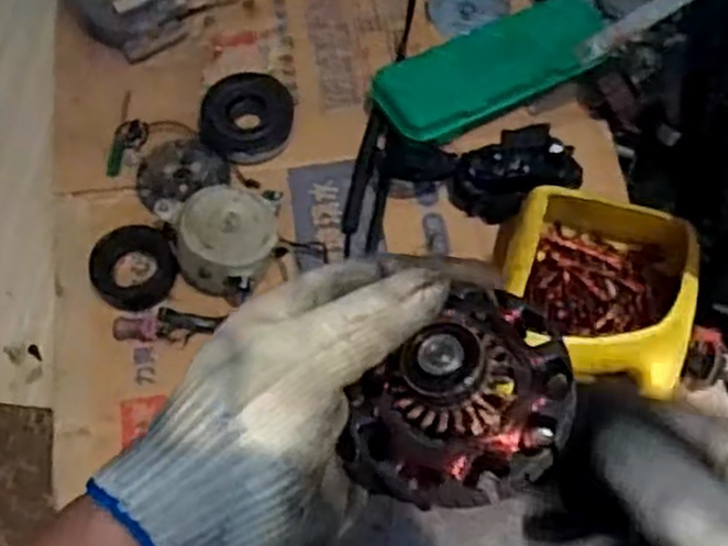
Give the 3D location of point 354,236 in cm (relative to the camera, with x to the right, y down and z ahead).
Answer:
(-1.0, -4.0, 94.4)

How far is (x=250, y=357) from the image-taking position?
0.273m

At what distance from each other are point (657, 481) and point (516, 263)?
0.575m

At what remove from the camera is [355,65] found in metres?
1.056

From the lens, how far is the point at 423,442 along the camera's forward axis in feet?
0.923

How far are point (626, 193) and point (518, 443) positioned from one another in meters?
0.735

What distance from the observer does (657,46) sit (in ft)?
3.382

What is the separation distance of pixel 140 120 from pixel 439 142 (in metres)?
0.358

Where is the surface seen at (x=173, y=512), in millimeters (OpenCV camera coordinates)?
(-60, 75, 265)

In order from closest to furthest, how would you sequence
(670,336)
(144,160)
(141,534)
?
1. (141,534)
2. (670,336)
3. (144,160)

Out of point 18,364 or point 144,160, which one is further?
point 144,160

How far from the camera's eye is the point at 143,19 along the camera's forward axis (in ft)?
3.327

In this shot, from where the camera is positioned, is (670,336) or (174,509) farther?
(670,336)

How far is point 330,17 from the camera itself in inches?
43.33

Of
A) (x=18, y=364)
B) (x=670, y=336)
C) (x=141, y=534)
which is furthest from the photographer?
(x=18, y=364)

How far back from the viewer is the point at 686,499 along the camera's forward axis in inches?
10.07

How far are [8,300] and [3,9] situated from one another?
43.9 cm

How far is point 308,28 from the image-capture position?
3.581ft

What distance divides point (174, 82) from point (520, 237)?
0.479 m

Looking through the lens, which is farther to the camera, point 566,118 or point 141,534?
point 566,118

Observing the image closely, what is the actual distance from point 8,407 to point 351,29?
1.992ft

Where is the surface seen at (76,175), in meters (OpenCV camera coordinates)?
(-0.334, -0.114, 0.989)

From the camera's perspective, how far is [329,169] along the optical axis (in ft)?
3.231
